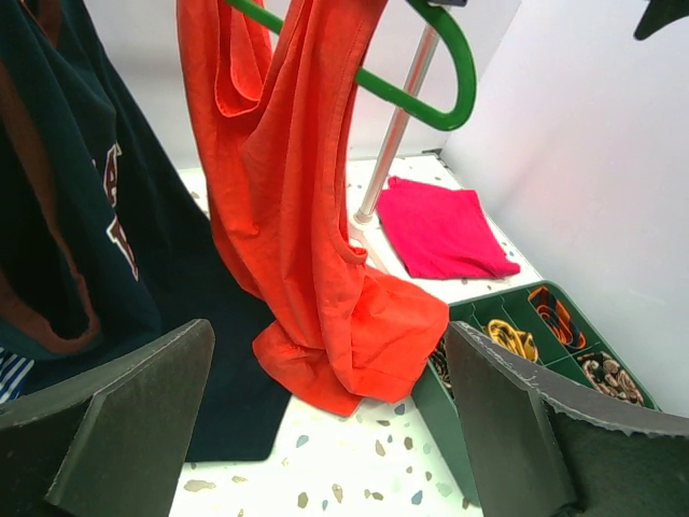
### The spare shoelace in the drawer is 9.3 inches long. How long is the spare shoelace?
The spare shoelace is 9.3 inches long.

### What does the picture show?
Two dark gripper fingers point toward hanging red and dark garments above a speckled white surface, with a folded pink cloth and a divided green box of coiled items nearby.

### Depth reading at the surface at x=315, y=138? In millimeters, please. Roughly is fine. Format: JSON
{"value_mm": 346}

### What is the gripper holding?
Nothing that can be seen

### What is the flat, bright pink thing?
A folded cloth

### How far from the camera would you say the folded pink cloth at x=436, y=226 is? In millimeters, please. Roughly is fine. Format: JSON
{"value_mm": 794}

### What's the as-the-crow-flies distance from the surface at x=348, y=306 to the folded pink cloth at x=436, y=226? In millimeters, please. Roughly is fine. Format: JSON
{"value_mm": 403}

